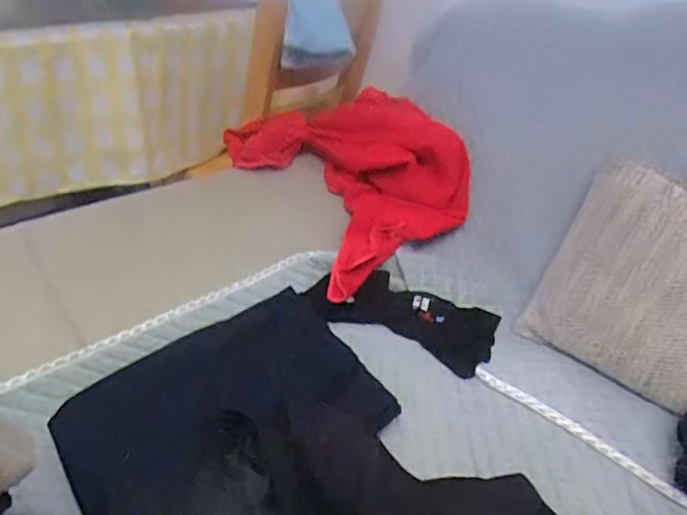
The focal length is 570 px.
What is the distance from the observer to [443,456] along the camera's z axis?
2.227 feet

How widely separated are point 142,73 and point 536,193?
0.88 metres

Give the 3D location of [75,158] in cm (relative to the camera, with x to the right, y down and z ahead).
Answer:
(-56.9, -21.1, 120.8)

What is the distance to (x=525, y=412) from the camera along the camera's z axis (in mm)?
767

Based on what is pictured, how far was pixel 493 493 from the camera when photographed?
599mm

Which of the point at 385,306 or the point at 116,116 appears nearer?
the point at 385,306

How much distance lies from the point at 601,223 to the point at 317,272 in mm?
456

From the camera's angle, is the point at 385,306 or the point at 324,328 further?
the point at 385,306

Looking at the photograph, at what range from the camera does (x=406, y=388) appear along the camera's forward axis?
764 millimetres

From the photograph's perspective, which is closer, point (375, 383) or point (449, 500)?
point (449, 500)

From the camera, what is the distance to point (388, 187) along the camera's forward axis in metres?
1.11

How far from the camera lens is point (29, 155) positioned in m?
1.14

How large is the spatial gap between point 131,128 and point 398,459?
37.81 inches

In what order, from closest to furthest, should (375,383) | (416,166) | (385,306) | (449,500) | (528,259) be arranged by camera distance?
(449,500) → (375,383) → (385,306) → (416,166) → (528,259)

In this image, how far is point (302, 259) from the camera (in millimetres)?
982

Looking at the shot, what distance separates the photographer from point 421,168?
1062 mm

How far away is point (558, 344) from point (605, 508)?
0.28 metres

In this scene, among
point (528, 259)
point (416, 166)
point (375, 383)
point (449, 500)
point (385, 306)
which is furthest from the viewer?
point (528, 259)

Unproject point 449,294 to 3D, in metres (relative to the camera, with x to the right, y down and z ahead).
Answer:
(0.181, 0.063, 0.969)

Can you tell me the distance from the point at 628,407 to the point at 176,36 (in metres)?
1.13

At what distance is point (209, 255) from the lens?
1.35 meters

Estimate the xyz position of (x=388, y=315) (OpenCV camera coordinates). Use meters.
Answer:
(0.073, 0.094, 0.925)

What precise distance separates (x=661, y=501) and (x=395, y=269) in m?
0.49
